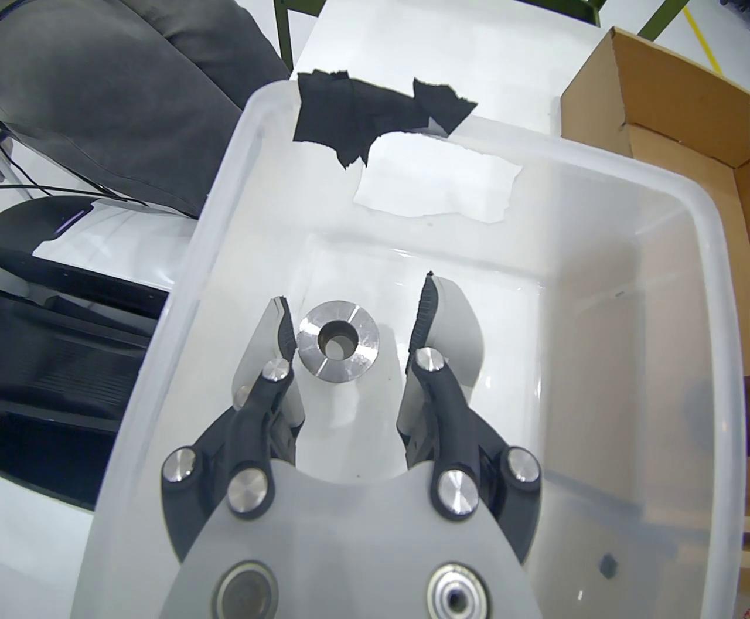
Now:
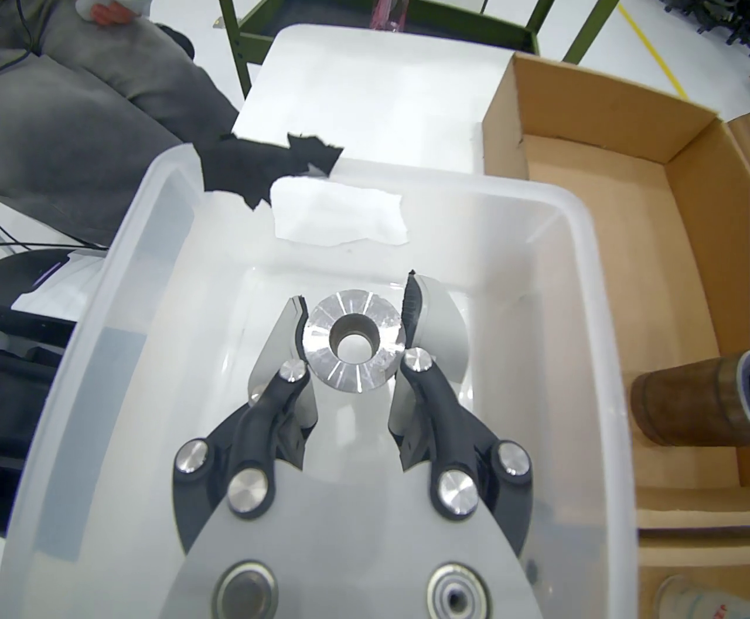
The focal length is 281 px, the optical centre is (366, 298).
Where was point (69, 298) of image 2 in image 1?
[93, 249]
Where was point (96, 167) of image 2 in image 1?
[130, 109]
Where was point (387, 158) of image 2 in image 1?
hidden
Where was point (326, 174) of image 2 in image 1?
[445, 133]
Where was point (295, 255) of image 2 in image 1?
[365, 223]
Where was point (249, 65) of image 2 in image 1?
[291, 12]
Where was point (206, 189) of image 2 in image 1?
[295, 138]
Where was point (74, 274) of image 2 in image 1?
[98, 223]
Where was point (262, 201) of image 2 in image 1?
[359, 159]
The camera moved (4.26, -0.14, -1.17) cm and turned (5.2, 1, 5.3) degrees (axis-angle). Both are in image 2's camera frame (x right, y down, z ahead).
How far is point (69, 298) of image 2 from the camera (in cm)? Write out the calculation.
Match in image 1: (93, 249)
Lens distortion: too large to triangulate
Depth by eye: about 43.3 cm
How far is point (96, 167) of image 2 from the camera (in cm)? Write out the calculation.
Match in image 1: (130, 109)
Lens distortion: too large to triangulate
Depth by eye: about 36.0 cm
